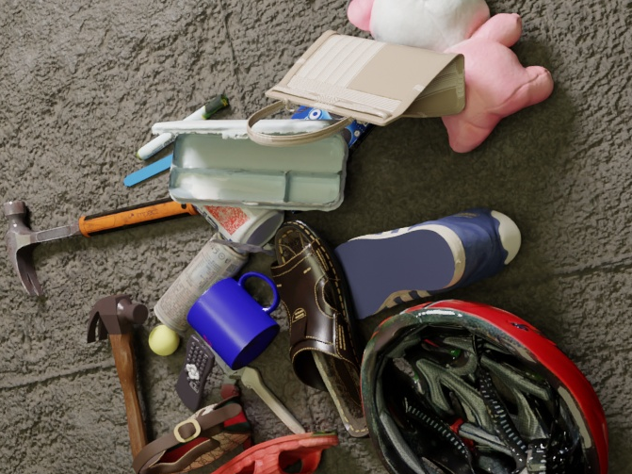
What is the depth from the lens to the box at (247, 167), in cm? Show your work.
Edge pixels: (169, 170), (345, 170)
Physical size parallel to the image plane ≈ 19.3 cm
Apparent size = 345 - 169 = 176 px
Focal length ≈ 860 px
Depth = focal length × physical size / apparent size = 860 × 19.3 / 176 = 94.3 cm
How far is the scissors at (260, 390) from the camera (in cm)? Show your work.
Edge pixels: (210, 347), (305, 435)
Physical size parallel to the image plane ≈ 16.3 cm
Apparent size = √((305 - 210)² + (435 - 347)²) = 129 px
Depth = focal length × physical size / apparent size = 860 × 16.3 / 129 = 108.7 cm
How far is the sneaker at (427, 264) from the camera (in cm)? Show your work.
Edge pixels: (346, 280), (517, 225)
Physical size parallel to the image plane ≈ 19.8 cm
Apparent size = √((517 - 346)² + (280 - 225)²) = 180 px
Depth = focal length × physical size / apparent size = 860 × 19.8 / 180 = 94.6 cm
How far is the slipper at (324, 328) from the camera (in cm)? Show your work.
Edge pixels: (304, 222), (351, 435)
Physical size parallel to the image plane ≈ 24.9 cm
Apparent size = √((351 - 304)² + (435 - 222)²) = 218 px
Depth = focal length × physical size / apparent size = 860 × 24.9 / 218 = 98.2 cm
